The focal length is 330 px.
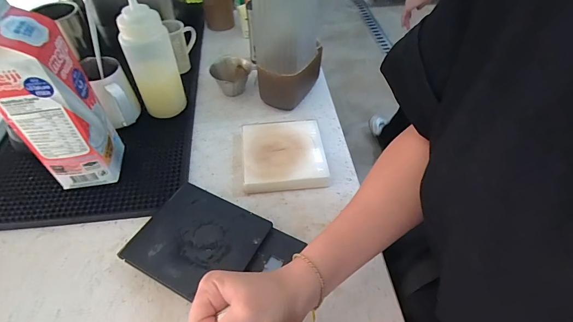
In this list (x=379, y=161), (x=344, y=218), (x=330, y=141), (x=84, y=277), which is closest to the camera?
(x=344, y=218)

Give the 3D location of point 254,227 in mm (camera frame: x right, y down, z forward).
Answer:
(-38, 80, 400)

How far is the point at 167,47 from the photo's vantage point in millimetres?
503

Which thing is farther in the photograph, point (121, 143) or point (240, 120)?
point (240, 120)

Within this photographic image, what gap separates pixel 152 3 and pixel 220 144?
34.6 centimetres

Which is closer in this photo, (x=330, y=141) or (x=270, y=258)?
(x=270, y=258)

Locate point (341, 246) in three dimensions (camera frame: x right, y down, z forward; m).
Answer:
(0.047, 0.073, 0.284)

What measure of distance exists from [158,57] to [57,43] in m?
0.15

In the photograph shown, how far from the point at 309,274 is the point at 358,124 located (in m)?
1.37

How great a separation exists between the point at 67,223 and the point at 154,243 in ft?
0.47

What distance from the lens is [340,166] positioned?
19.40 inches

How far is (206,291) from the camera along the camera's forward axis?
9.88 inches

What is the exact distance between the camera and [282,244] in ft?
1.31

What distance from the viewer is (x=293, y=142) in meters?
0.50

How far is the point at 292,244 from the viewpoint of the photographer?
399 millimetres

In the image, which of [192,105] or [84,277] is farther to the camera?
[192,105]

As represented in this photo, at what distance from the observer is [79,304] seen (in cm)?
36.7

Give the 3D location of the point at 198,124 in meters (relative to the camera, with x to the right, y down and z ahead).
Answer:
(-0.145, -0.060, 0.553)

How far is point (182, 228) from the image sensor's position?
0.40 metres

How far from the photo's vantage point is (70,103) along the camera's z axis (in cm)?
37.5

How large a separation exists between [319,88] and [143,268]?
40.1 centimetres

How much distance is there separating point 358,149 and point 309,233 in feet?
3.59

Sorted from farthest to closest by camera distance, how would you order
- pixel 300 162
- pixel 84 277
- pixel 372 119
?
pixel 372 119, pixel 300 162, pixel 84 277
